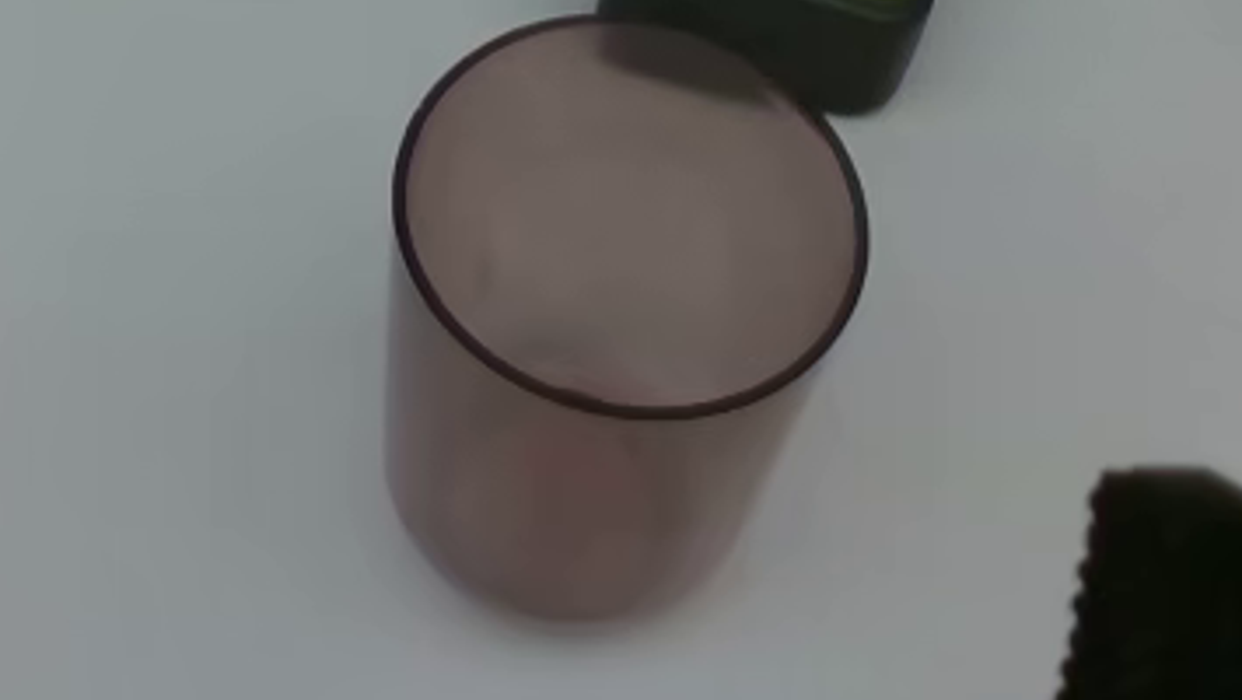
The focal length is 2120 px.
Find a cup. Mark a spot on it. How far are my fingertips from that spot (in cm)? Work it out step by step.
Where the fingertips would meet: pixel (370, 554), depth ≈ 12.4 cm
Cup: pixel (631, 229), depth ≈ 36.2 cm
Ahead = object depth − fingertip depth = 36.2 − 12.4 = 23.8 cm
Right of the fingertips ≈ 5.1 cm
Down from the fingertips ≈ 0.3 cm
Distance = √(ahead² + right² + down²) = √(23.8² + 5.1² + 0.3²) = 24.3 cm
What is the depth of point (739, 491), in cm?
33.1
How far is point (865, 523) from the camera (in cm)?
39.1
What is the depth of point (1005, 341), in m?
0.41
